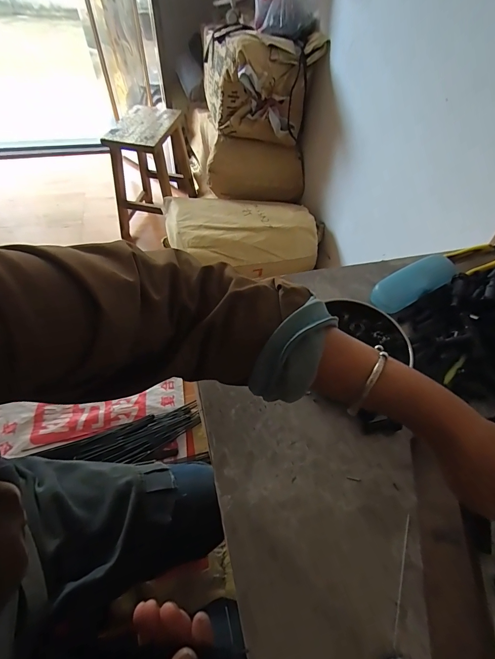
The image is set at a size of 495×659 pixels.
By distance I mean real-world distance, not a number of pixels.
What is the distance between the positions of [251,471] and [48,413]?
1.095 m

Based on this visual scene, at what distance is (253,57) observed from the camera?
1107 millimetres

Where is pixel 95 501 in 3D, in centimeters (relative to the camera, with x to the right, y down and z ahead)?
(-21.6, 24.7, 45.8)

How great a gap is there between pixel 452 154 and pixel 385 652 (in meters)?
1.748

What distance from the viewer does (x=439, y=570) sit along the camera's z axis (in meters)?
0.262

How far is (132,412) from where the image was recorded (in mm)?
1139

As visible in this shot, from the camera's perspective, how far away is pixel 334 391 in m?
0.238

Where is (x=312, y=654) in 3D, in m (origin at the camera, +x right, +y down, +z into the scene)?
(0.049, 0.245, 0.237)

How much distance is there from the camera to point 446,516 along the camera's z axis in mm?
277

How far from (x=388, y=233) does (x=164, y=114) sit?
4.097 ft

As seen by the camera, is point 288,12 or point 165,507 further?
point 288,12

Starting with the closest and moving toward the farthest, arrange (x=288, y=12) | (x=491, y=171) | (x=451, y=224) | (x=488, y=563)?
(x=488, y=563) → (x=288, y=12) → (x=491, y=171) → (x=451, y=224)

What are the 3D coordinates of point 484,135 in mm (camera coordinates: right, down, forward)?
(1007, -826, 1339)

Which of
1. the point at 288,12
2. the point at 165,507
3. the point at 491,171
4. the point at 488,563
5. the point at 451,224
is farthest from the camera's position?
the point at 451,224

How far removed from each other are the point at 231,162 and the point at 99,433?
1.181 m

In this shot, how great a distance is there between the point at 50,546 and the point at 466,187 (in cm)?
189.2

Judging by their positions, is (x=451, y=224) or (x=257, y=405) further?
(x=451, y=224)

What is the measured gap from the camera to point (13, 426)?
3.641ft

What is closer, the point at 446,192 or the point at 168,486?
the point at 168,486

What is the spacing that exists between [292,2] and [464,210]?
1.127 meters

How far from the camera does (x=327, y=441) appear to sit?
336 mm

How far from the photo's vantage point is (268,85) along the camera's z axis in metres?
1.171

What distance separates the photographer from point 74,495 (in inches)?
17.87
